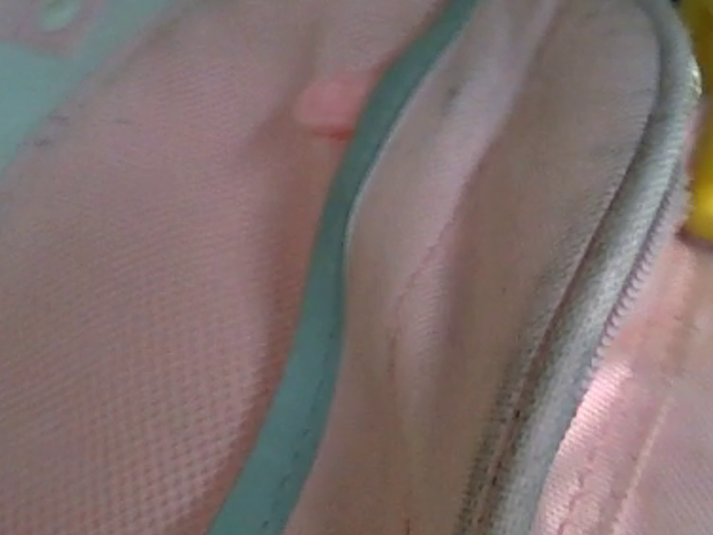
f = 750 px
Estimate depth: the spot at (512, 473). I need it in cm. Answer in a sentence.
Measured from the camera, the spot at (512, 473) is 9 centimetres away.
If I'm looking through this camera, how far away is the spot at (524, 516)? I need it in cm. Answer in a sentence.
The spot at (524, 516) is at a depth of 8 centimetres.
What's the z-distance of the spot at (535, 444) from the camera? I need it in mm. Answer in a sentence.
The camera is separated from the spot at (535, 444) by 86 millimetres.
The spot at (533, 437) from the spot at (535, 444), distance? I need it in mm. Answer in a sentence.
In the real scene, the spot at (533, 437) and the spot at (535, 444) are separated by 1 millimetre, point to point.
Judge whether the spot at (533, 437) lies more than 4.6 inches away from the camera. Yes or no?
No
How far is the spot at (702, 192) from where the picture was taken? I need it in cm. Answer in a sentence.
From where the picture was taken, the spot at (702, 192) is about 12 centimetres away.
